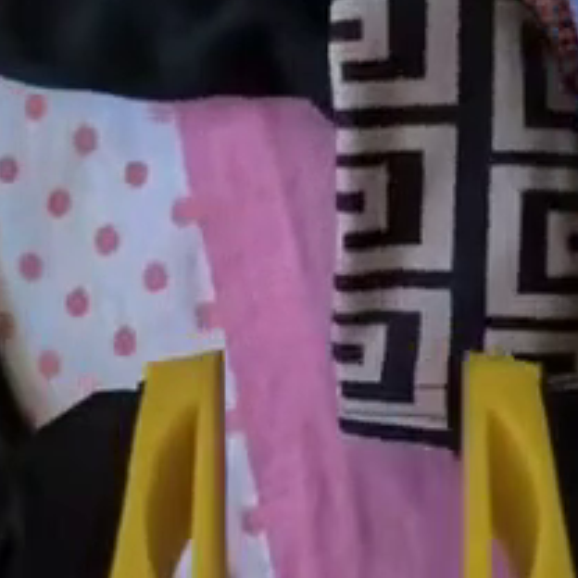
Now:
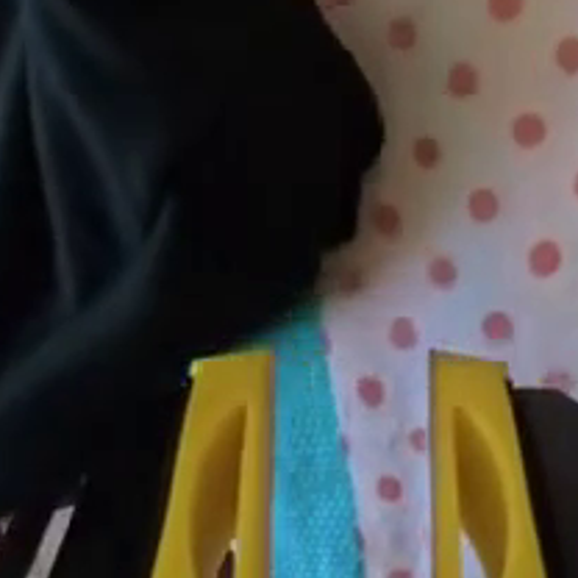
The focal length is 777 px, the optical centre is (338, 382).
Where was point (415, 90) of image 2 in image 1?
out of view
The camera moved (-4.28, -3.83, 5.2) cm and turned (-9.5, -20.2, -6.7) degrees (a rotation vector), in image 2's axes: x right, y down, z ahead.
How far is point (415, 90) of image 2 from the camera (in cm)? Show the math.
Match in image 1: out of view, so can't triangulate
Depth ≈ 19.4 cm
